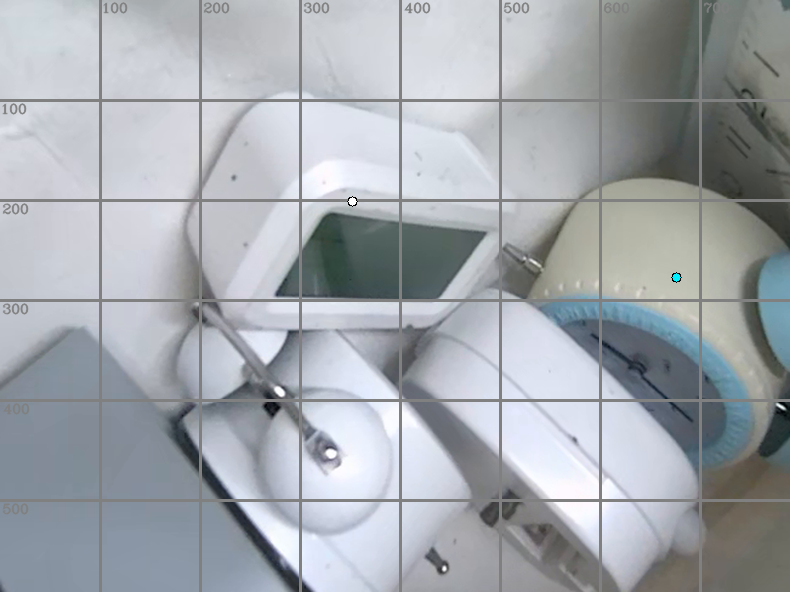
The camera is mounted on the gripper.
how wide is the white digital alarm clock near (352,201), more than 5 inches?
no
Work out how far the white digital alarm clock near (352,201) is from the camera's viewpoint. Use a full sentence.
The distance between the lens and the white digital alarm clock near (352,201) is 7.8 inches.
